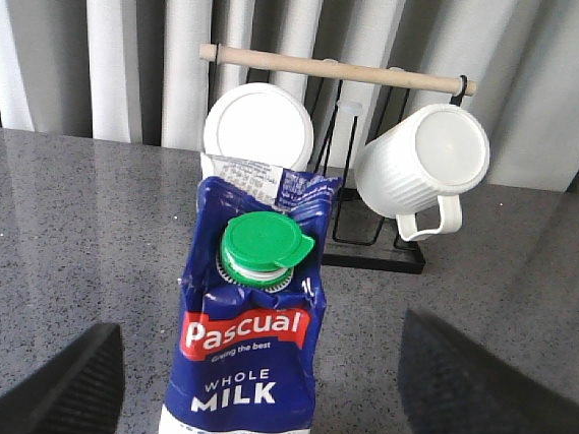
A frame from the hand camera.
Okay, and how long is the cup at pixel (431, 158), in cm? 11.5
